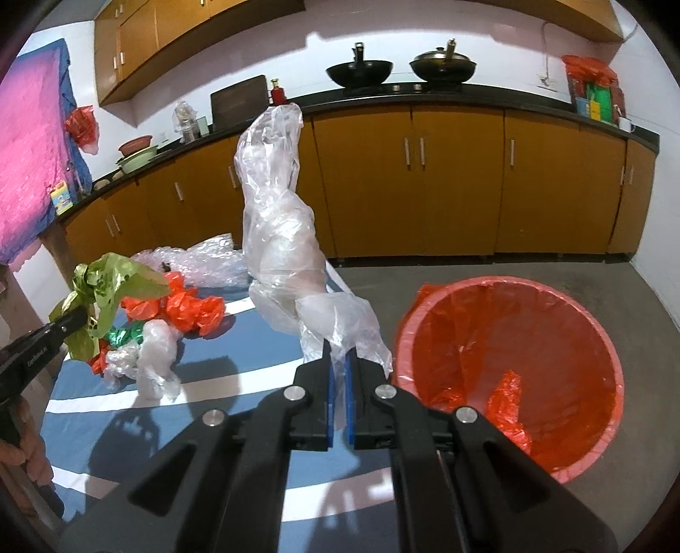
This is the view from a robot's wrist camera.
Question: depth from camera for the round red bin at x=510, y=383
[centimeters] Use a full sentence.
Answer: In camera coordinates, the round red bin at x=510, y=383 has a depth of 31 cm.

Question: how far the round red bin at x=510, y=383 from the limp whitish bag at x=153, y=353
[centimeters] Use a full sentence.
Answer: From the round red bin at x=510, y=383 to the limp whitish bag at x=153, y=353 it is 49 cm.

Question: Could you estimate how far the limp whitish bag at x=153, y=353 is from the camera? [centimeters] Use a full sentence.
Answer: Seen from the camera, the limp whitish bag at x=153, y=353 lies at a depth of 24 cm.

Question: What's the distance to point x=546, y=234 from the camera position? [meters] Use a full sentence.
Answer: Measured from the camera, point x=546, y=234 is 0.93 m away.

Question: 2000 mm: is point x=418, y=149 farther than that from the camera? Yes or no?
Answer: no

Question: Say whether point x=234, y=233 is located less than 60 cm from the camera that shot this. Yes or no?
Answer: no

